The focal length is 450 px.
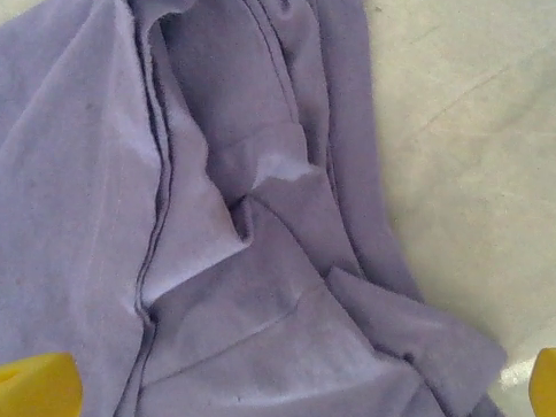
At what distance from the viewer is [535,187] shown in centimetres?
14.0

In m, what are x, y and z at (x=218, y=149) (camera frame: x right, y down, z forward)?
(-0.019, -0.019, 0.150)

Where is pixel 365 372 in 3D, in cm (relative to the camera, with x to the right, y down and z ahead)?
(2.9, 5.4, 14.8)

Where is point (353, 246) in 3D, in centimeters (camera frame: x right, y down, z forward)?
(2.6, 1.3, 15.2)

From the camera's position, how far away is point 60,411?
0.090 meters

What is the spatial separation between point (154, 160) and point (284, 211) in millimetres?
45

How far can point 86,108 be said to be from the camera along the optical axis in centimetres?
15.5

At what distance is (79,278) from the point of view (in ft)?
0.535

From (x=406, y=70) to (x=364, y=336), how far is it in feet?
0.287

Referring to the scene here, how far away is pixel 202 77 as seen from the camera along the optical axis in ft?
0.493

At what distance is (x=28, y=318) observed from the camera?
170 mm

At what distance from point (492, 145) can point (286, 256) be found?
0.075m

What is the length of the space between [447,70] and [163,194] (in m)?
0.098

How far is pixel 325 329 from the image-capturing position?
0.486 ft

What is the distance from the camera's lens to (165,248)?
0.149 metres

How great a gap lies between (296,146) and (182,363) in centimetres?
8.6

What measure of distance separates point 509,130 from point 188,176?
4.03 inches

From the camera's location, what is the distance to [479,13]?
135mm
